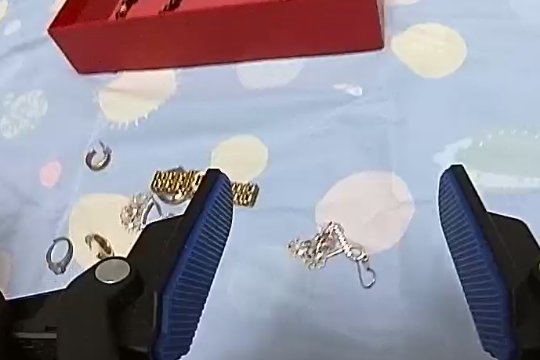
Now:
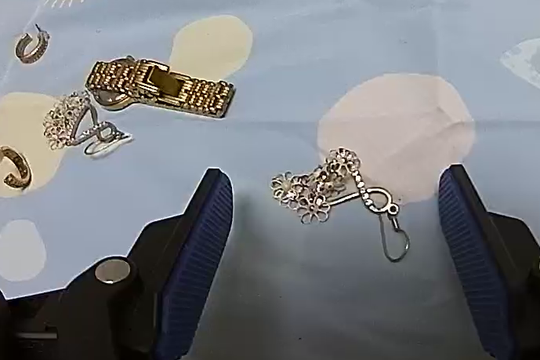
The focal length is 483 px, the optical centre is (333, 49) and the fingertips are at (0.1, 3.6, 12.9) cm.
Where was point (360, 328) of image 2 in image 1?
[349, 329]
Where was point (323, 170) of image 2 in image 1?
[320, 236]
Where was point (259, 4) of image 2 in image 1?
[269, 127]
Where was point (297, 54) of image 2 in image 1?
[298, 162]
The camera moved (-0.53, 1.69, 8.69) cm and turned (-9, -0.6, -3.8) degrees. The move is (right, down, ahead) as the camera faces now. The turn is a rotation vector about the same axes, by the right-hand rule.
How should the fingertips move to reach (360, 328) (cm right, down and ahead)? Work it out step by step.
Match in image 1: (349, 329)
Lens distortion: too large to triangulate
Depth ~ 11.2 cm
Right of the camera ~ 0.7 cm
Down from the camera ~ 7.3 cm
From the fingertips = (right, down, depth) - fingertips = (0.7, 7.3, 11.2) - (0.1, 3.6, 12.9) = (0.6, 3.7, -1.7) cm
Is that point where the fingertips would close? no
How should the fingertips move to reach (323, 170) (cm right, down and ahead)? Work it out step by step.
Match in image 1: (320, 236)
Lens distortion: too large to triangulate
Depth ~ 14.3 cm
Right of the camera = (x - centre x) * depth / focal length = (323 - 333) * 14.3 / 483 = -0.3 cm
Down from the camera = (y - centre y) * depth / focal length = (170 - 49) * 14.3 / 483 = 3.6 cm
From the fingertips = (right, down, depth) - fingertips = (-0.3, 3.6, 14.3) - (0.1, 3.6, 12.9) = (-0.4, 0.0, 1.4) cm
Is that point where the fingertips would close? maybe
